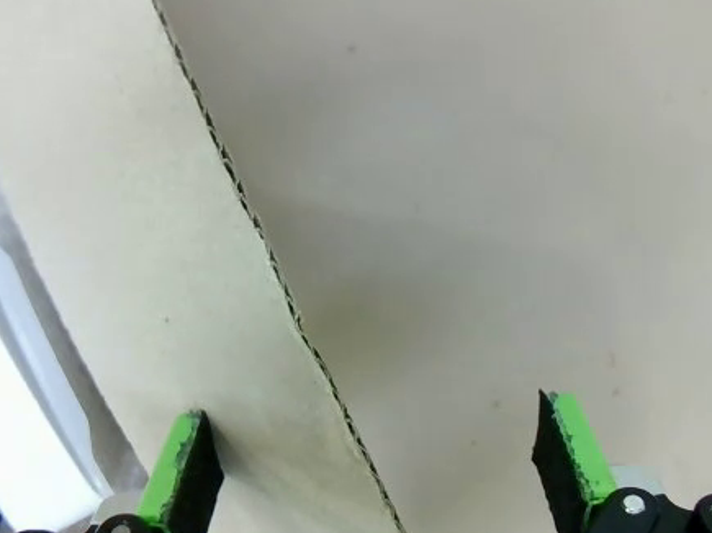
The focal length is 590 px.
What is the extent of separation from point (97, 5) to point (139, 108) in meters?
0.026

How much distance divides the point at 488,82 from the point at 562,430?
22.8 centimetres

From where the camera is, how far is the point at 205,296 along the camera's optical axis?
12.6 cm

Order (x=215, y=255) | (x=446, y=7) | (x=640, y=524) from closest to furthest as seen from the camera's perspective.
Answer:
1. (x=640, y=524)
2. (x=215, y=255)
3. (x=446, y=7)

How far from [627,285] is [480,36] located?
0.168 metres

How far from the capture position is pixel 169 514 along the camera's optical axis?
0.105 meters

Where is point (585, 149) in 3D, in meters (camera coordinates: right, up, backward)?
(0.129, 0.067, -0.316)

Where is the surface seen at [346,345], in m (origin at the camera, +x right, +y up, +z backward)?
(-0.005, -0.042, -0.312)

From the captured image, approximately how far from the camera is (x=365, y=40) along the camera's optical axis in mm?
292

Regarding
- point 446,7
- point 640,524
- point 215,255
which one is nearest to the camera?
point 640,524

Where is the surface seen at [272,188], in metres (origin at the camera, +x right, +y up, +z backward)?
(-0.042, 0.039, -0.295)

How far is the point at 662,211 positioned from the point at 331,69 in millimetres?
212

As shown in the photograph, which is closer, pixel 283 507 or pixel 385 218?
pixel 283 507

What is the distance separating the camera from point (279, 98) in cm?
29.0

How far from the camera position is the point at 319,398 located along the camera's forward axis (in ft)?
0.397

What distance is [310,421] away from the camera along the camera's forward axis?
124 millimetres

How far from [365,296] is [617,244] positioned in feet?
0.499

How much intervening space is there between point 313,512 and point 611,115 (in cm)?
28.2

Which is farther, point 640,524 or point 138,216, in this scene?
point 138,216

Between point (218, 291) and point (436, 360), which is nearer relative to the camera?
point (218, 291)

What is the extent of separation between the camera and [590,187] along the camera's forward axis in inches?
12.57

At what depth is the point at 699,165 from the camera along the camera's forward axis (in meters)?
0.329

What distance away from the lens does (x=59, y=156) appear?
0.440 feet
